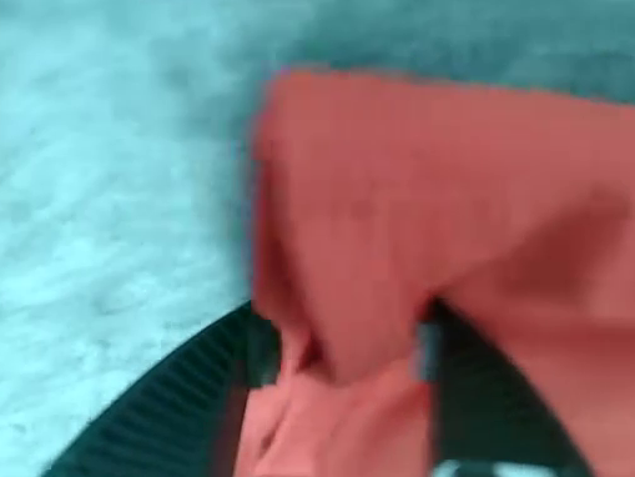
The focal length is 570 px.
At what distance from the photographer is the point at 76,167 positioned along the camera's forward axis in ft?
0.33

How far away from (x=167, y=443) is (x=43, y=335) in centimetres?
5.2

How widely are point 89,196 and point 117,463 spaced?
0.05 m

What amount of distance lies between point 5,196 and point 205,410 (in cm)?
5.4

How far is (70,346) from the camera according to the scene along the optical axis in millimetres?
130

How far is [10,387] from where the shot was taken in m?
0.14

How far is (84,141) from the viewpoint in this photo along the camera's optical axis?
9.7 cm

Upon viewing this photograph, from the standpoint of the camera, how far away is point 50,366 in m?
0.14

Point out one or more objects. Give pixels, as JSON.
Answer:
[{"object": "red shirt", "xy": [411, 207]}]

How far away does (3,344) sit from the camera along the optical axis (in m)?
0.13

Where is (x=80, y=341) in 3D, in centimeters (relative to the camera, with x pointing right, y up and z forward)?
(-5.4, -2.3, 12.9)

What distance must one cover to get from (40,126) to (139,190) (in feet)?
0.06

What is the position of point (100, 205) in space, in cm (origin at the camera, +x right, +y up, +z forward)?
(-4.1, 0.6, 10.6)

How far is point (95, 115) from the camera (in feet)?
0.31

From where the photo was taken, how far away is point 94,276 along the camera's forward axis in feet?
0.38
